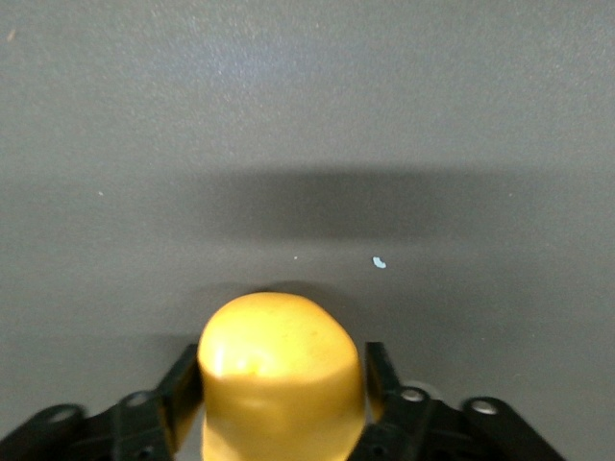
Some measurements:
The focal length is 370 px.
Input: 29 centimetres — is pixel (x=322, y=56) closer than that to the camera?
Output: Yes.
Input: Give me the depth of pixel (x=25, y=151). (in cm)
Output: Roughly 14.5 centimetres.
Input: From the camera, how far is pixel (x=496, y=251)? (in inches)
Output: Roughly 6.4 inches.
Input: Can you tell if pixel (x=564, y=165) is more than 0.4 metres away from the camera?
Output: No.
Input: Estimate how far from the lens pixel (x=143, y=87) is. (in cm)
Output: Roughly 14.1 centimetres.
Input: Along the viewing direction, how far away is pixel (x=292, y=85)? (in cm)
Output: Roughly 14.2 centimetres.
